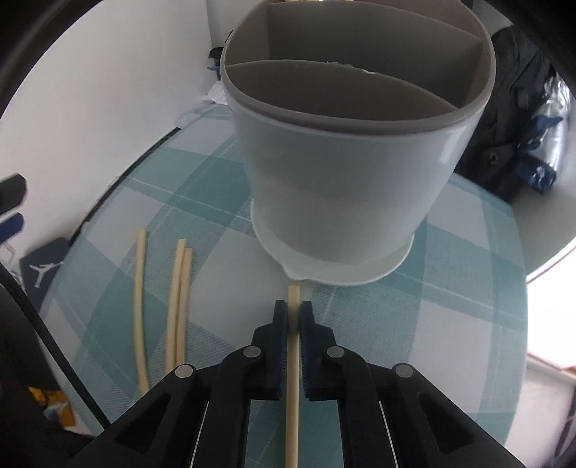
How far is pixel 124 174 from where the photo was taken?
0.742 meters

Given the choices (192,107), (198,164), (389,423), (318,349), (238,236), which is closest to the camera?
(389,423)

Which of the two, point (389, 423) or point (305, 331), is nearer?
point (389, 423)

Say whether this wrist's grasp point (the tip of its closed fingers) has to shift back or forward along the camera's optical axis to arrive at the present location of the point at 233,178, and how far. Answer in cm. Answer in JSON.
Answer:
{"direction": "forward", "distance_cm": 5.5}

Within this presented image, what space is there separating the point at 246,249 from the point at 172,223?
7.0cm

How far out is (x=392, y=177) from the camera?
2.37 inches

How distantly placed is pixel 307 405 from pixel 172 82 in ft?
3.957

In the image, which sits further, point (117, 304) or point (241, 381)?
point (117, 304)

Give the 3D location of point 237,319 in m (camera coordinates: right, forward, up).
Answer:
(-0.034, 0.125, -0.041)

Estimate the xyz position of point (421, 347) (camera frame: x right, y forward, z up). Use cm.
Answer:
(8.1, 11.5, -6.1)

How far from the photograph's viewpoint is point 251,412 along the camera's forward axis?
0.097 metres

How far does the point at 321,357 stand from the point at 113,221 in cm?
21.2

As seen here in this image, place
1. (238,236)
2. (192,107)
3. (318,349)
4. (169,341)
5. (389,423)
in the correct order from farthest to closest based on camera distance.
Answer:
(192,107) > (238,236) > (169,341) > (318,349) > (389,423)

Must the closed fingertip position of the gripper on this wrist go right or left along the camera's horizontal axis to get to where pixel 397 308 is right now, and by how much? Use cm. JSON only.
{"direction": "right", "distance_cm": 6.5}

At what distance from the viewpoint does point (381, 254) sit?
0.110m

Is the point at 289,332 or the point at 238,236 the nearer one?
the point at 289,332

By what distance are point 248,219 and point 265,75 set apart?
11.0 centimetres

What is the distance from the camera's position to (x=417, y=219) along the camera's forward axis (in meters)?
0.089

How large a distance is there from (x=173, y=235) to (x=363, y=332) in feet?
0.495

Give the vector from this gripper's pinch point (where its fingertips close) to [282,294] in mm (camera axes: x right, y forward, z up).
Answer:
(-8, 4, 10)

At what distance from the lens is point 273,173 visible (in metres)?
0.077

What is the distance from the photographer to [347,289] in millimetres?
135

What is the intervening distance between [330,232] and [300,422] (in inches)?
4.01

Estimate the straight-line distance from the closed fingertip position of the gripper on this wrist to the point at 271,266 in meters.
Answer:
0.033

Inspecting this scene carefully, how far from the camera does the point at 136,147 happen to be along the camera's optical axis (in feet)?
2.420

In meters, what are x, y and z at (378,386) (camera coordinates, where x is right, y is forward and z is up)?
(0.029, 0.063, -0.048)

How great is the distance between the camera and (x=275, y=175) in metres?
0.077
